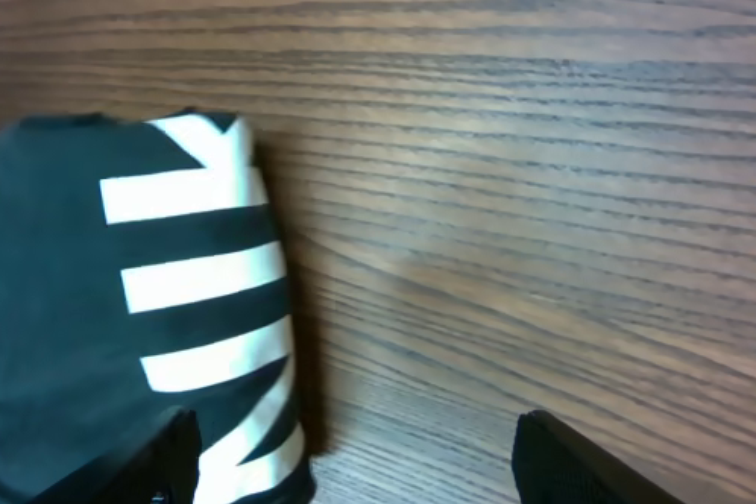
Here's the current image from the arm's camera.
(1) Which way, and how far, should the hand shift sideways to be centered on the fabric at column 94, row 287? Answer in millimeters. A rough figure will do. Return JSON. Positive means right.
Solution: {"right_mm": -105}
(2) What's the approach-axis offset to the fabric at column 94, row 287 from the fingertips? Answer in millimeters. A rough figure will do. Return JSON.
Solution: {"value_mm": 101}
